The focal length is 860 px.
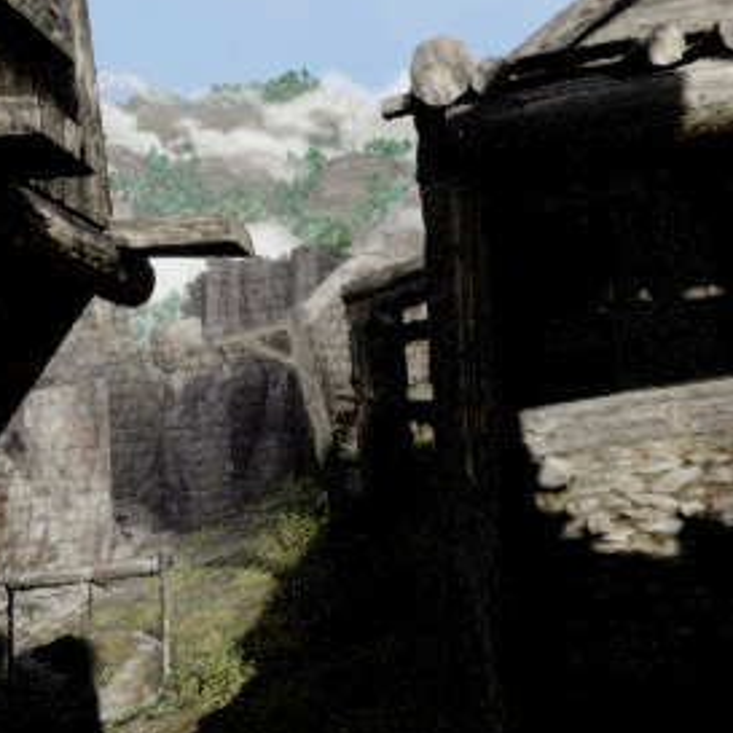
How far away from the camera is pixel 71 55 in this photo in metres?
3.88

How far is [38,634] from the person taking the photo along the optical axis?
16564 mm

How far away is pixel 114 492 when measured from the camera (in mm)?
27608

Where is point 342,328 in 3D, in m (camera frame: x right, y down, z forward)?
(-0.89, -1.37, 31.52)

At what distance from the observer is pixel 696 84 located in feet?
17.0

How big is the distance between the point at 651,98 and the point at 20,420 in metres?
22.8

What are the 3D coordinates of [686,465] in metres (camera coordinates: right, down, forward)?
(2.68, 0.84, 7.13)

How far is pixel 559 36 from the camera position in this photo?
7587 mm

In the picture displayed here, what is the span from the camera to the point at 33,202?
3.32 metres

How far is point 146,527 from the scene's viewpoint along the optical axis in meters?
21.4

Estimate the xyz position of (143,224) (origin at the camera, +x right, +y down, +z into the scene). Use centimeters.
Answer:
(-106, -68, 413)

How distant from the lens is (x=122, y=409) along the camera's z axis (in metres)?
28.2

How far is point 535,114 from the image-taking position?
5.29 metres
